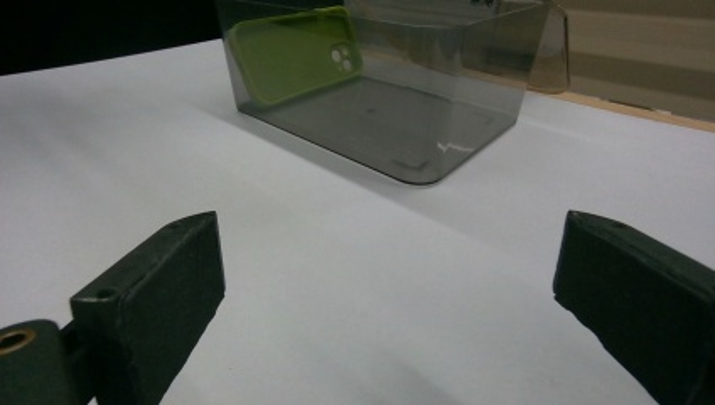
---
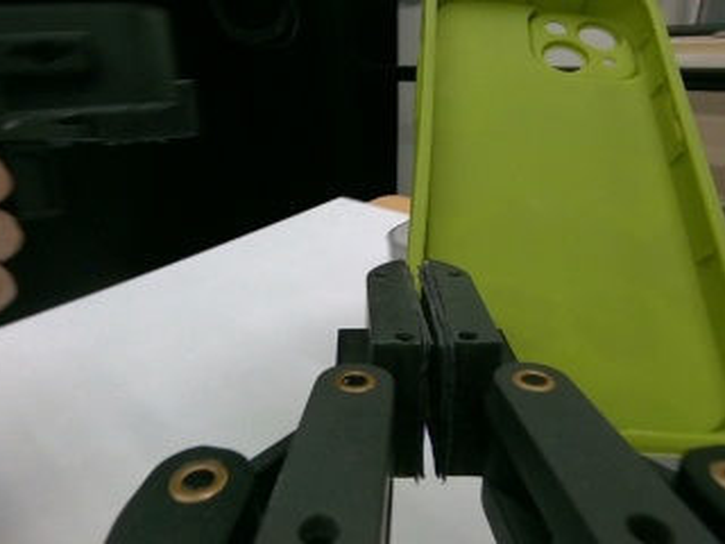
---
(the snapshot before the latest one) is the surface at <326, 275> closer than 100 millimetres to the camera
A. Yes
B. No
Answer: B.
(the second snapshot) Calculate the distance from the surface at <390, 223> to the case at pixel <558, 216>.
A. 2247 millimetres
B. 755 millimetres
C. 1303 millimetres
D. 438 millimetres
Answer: D.
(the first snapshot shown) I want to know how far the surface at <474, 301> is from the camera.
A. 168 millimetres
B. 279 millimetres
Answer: A.
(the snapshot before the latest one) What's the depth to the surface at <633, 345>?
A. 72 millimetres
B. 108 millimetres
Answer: A.
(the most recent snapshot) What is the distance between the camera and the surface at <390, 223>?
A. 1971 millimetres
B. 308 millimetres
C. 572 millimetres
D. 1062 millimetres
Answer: C.
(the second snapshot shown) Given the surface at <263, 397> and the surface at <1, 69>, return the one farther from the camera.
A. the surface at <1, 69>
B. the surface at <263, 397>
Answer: B.
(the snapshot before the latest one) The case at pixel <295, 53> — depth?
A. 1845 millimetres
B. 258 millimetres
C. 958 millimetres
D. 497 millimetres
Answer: B.
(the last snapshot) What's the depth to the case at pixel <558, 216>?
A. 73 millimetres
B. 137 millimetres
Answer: B.
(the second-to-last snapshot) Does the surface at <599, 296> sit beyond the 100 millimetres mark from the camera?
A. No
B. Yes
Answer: A.
